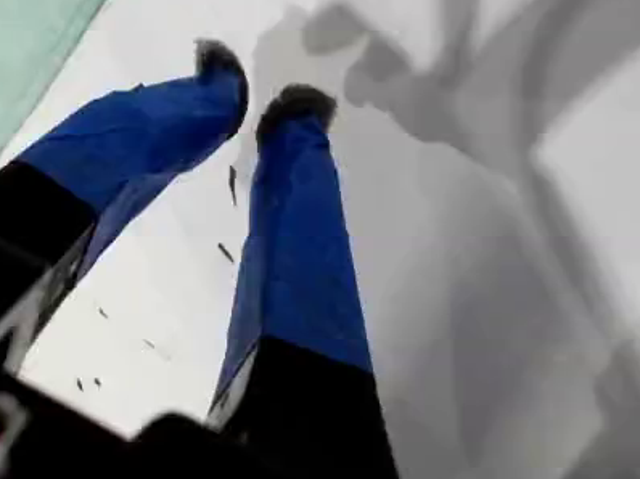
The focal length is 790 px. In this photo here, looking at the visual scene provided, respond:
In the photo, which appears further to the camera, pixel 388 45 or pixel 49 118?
pixel 49 118

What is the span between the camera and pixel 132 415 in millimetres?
241

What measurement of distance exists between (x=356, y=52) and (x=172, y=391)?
115 millimetres

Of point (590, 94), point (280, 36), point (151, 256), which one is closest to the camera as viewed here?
point (590, 94)

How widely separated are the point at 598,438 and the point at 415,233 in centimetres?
5.1

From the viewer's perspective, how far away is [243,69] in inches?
7.22

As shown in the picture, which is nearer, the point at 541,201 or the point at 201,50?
the point at 541,201

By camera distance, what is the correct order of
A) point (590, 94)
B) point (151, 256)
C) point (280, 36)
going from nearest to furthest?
point (590, 94) → point (280, 36) → point (151, 256)

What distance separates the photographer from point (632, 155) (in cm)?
14.1

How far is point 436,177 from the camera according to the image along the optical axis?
0.163 m

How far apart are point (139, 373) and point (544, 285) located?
128mm

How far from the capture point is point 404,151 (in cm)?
16.5

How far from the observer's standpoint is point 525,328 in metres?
0.160

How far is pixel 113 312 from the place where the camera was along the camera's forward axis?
0.235 metres

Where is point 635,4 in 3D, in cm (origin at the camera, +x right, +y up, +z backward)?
(5.2, 3.9, -13.4)

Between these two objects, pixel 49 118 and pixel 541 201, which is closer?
pixel 541 201

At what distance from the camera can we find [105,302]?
23.6cm

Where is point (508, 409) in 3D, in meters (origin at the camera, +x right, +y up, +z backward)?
(0.038, -0.034, -0.166)

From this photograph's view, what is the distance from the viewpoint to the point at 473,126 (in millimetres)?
155

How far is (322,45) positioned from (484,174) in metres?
0.045

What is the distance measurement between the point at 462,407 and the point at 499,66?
0.236 ft

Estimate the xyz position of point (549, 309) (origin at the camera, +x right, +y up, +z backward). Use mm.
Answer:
(44, -13, -156)
